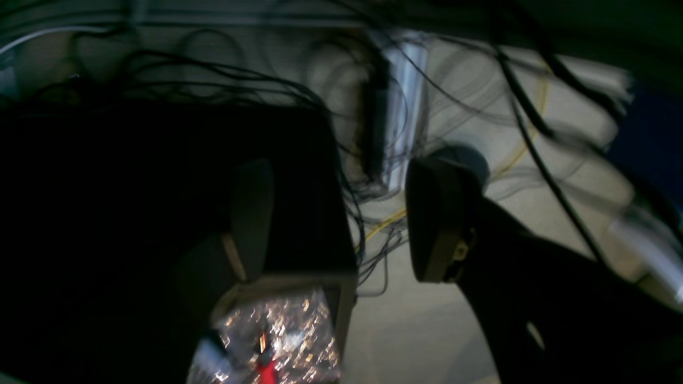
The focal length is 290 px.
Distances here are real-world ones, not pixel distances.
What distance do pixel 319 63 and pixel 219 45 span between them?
4.12 inches

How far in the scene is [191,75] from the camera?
1.015ft

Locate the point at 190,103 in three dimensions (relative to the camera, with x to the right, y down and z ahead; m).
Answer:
(-0.176, -0.103, 0.323)

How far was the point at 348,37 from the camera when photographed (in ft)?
1.002

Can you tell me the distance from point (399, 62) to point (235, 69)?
0.179 m

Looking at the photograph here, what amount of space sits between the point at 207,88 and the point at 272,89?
7.0cm

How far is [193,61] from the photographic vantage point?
303mm

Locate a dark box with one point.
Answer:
(160, 214)

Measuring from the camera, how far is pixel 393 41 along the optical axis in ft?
1.020

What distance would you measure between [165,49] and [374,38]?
216 millimetres

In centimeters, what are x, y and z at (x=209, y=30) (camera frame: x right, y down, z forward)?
(-13.8, -16.6, 28.9)

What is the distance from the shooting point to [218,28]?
0.289 m

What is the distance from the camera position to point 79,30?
0.912ft

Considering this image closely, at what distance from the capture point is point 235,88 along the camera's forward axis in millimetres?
321

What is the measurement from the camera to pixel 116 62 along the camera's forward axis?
295 mm
